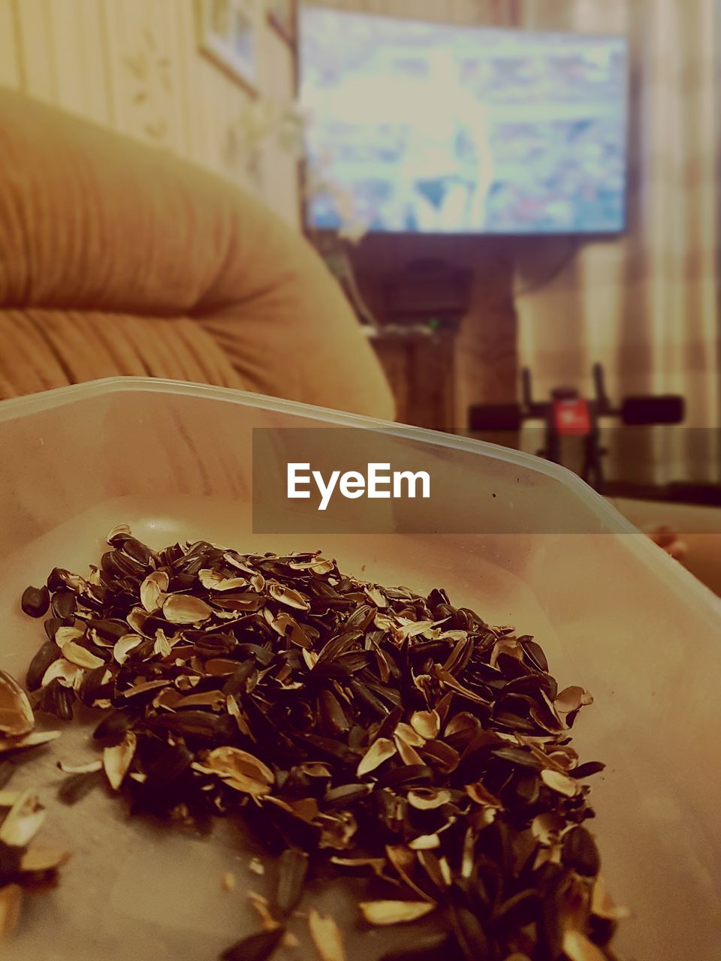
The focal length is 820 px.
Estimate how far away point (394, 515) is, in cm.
19.5
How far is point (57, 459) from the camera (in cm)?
19.5
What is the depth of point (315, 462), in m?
0.190
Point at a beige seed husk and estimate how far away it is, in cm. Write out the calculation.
Position in the image: (394, 911)
Opposite edges: (361, 912), (435, 908)
Size in the image = sqrt((435 - 361)^2 + (912 - 908)^2) = 74 px
True size: about 1.2 cm
Depth = focal length * true size / size in the image = 820 * 1.2 / 74 = 13.3 cm
